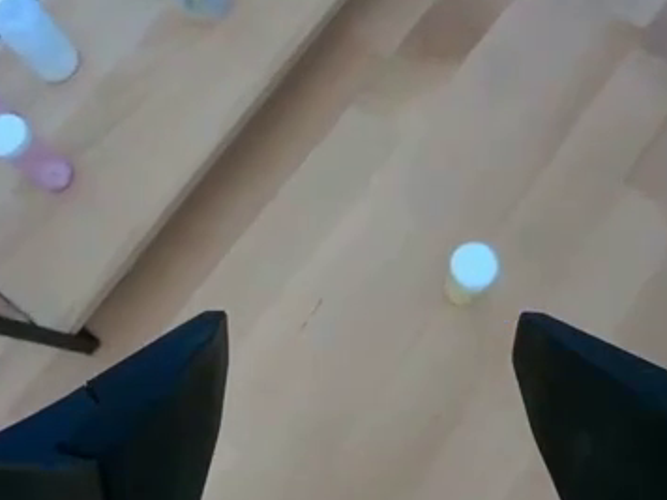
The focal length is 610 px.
### To push the white-topped bottle @ (29,30) off the farther of the photo's left and right edges, which side of it do I poke, right or left? Format: JSON
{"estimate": "left"}

### If the gripper were lined up over the small whitish medicine bottle @ (473,257) but meant to reach the white-topped bottle @ (29,30), which way should it shift in the image, right or left? Format: JSON
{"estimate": "left"}

### In a NumPy image array indexed as img[row, col] with row 0 at the top, is the row index of the white-topped bottle @ (29,30) larger than that of the small whitish medicine bottle @ (473,257)? Format: JSON
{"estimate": "no"}

### With x growing to the right, is centre_x minus the small whitish medicine bottle @ (473,257)'s x less than zero? Format: JSON
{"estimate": "yes"}

